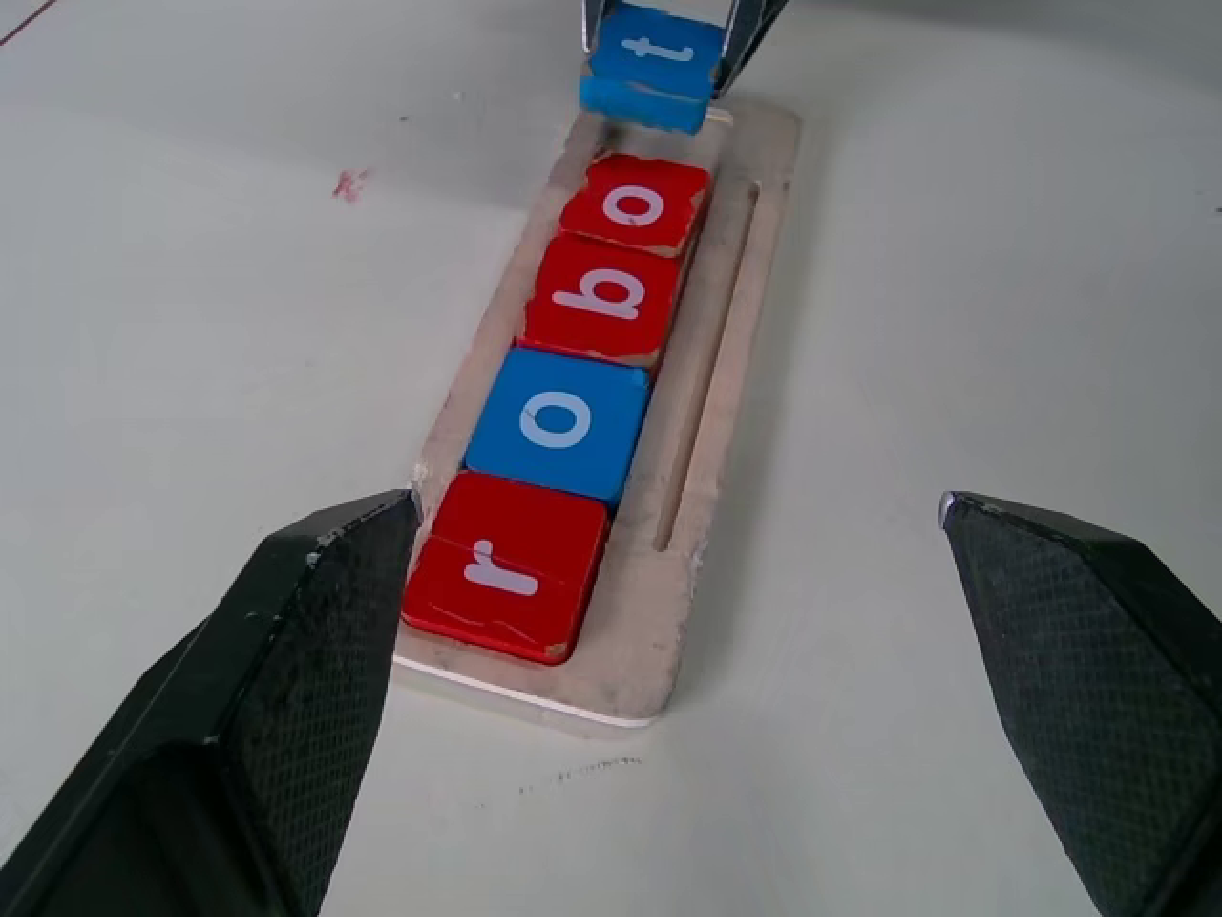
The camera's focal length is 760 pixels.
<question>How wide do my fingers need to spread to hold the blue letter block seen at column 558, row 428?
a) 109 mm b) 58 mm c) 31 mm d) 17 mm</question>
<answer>c)</answer>
